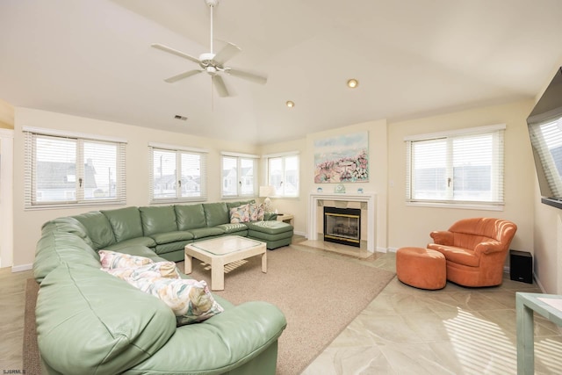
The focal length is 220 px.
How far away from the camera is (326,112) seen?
180 inches

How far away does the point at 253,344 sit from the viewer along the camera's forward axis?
3.24 ft

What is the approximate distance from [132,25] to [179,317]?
3.43 m

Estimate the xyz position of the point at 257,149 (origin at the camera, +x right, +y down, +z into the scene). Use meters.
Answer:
(-0.72, -1.16, 6.88)

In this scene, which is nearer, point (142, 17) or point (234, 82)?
point (142, 17)

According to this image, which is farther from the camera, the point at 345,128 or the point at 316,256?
the point at 345,128

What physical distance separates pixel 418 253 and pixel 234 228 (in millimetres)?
3190

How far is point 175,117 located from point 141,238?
97.4 inches

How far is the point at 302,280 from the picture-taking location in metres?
3.12

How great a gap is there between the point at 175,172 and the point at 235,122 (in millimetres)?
1833

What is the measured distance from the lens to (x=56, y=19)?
2561mm

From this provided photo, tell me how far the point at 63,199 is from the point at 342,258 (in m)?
4.94

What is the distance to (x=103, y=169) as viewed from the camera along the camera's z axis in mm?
4188

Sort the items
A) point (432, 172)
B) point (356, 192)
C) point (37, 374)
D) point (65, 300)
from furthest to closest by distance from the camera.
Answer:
point (356, 192)
point (432, 172)
point (37, 374)
point (65, 300)

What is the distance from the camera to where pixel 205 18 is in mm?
2691

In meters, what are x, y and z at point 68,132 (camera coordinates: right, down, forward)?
(-3.61, -0.94, 3.80)

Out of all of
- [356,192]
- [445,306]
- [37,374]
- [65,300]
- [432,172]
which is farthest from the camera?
[356,192]

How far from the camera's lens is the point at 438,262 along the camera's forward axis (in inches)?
109

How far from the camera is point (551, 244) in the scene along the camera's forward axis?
8.15 feet

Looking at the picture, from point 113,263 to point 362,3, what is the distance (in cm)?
328

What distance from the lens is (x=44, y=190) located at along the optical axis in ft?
12.0

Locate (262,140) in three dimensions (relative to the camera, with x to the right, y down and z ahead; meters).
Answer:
(-0.52, -1.36, 6.39)

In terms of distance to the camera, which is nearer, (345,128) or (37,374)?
(37,374)
